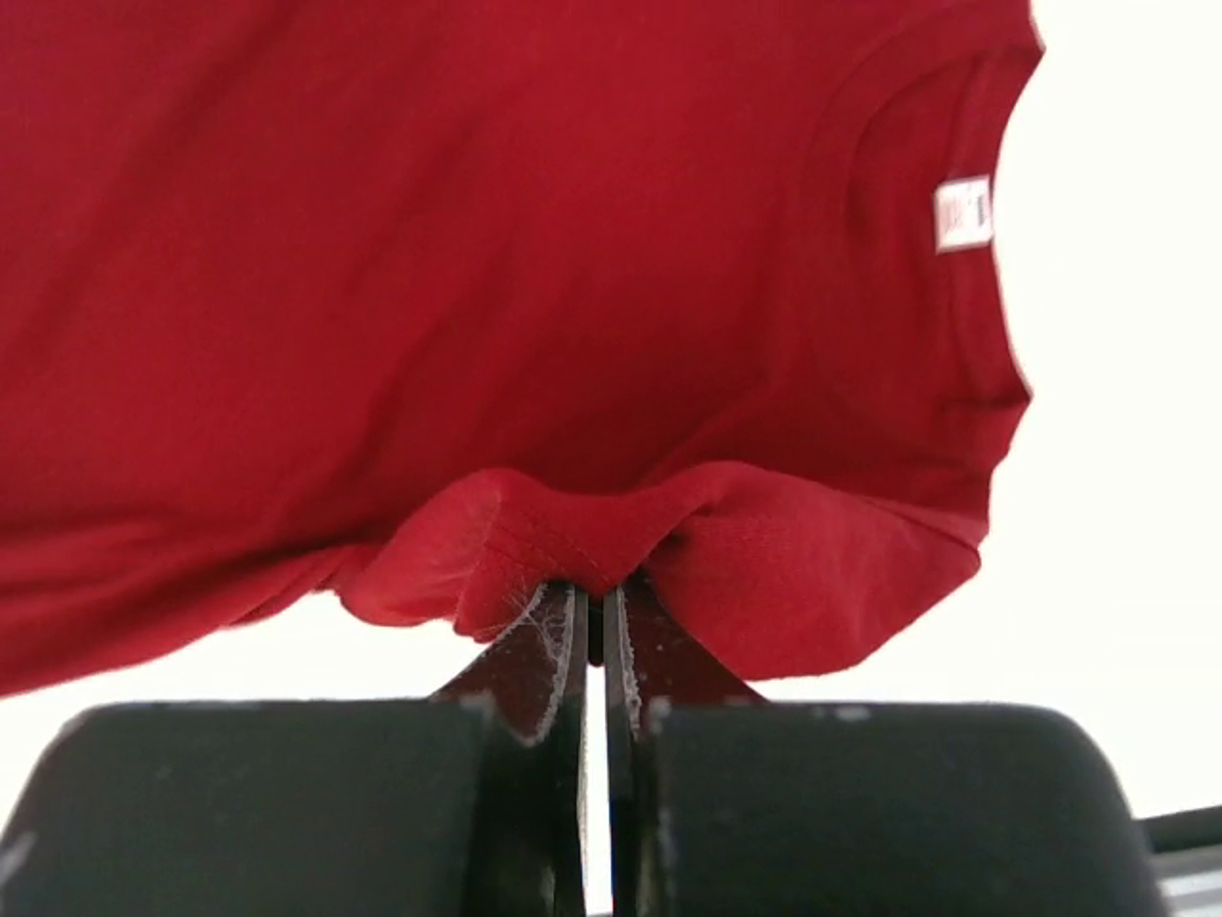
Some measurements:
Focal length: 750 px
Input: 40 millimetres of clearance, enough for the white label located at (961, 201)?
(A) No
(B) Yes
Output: B
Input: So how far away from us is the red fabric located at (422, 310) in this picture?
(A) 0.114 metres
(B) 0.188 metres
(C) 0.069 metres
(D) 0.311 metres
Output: D
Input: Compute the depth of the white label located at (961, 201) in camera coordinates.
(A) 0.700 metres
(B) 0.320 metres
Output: B
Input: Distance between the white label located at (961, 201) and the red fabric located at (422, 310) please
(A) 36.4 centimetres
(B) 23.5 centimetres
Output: B
